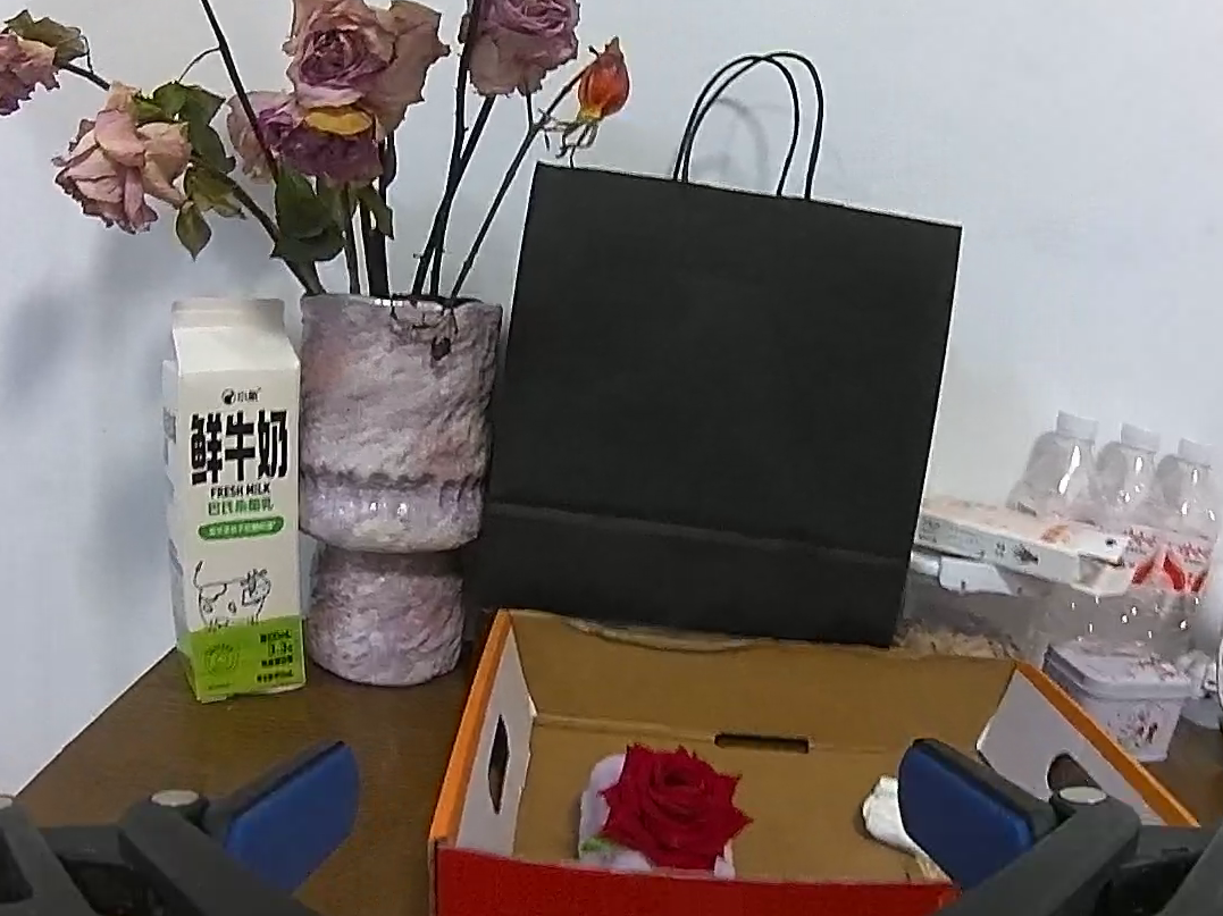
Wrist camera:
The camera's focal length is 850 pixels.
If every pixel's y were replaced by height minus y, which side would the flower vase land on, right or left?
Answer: left
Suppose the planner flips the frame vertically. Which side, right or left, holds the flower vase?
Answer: left
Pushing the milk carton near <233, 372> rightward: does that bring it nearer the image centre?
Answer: yes
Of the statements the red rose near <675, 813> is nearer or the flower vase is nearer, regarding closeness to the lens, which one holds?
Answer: the red rose is nearer
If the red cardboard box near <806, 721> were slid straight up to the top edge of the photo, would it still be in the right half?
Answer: yes
